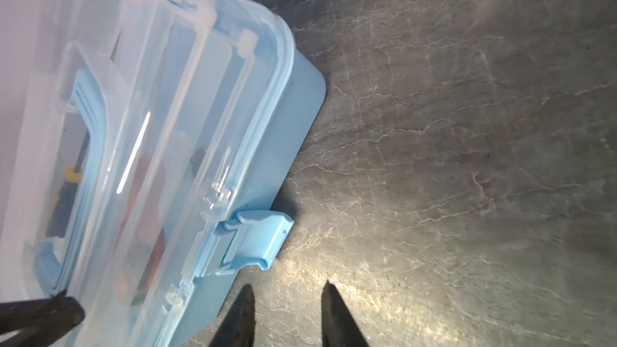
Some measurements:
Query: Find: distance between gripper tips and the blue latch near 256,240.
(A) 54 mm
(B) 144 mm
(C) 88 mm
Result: C
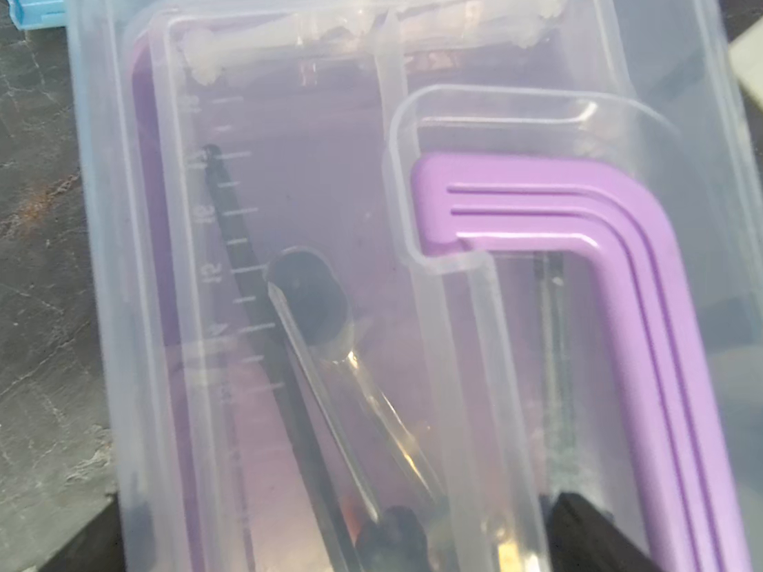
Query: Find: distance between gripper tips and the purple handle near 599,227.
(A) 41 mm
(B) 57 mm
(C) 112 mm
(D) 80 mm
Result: D
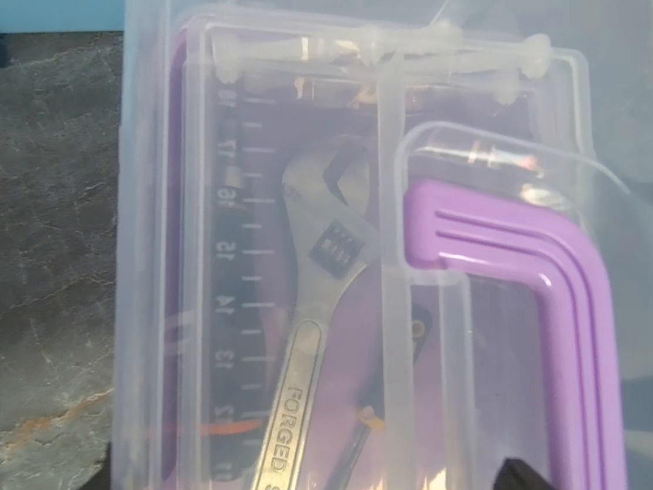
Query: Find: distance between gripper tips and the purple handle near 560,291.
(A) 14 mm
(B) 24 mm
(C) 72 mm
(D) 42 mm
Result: C
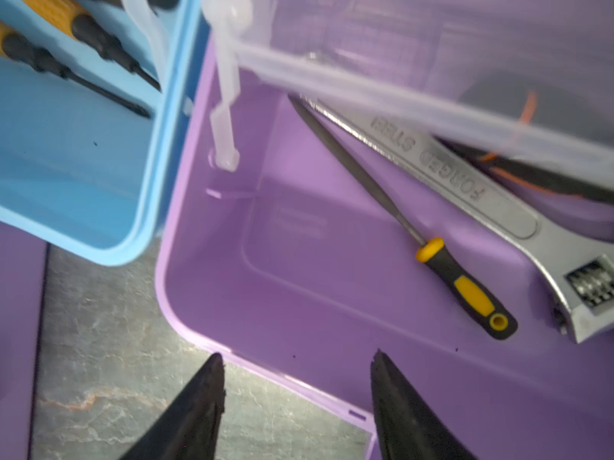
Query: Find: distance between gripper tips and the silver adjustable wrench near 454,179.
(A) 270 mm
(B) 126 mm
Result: B
